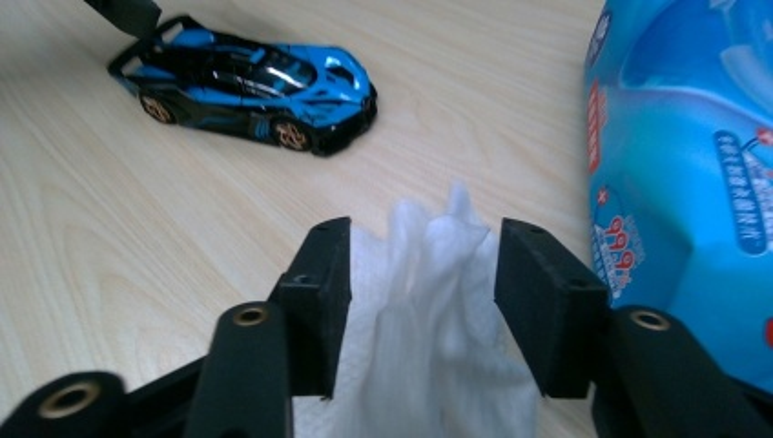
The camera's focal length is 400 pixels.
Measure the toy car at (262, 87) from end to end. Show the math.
Physical size ~ 15.5 cm
Edge pixels: (117, 58), (376, 111)
Size in pixels = sqrt((376 - 117)**2 + (111 - 58)**2) = 264 px
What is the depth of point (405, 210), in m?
0.183
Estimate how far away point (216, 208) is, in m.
0.194
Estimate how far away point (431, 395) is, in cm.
11.8
